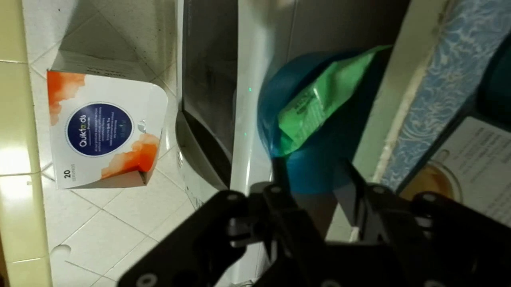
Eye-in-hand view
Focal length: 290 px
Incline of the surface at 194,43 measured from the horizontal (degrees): 47 degrees
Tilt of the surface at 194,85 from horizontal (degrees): 37 degrees
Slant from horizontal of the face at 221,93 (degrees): 89 degrees
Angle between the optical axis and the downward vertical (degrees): 39 degrees
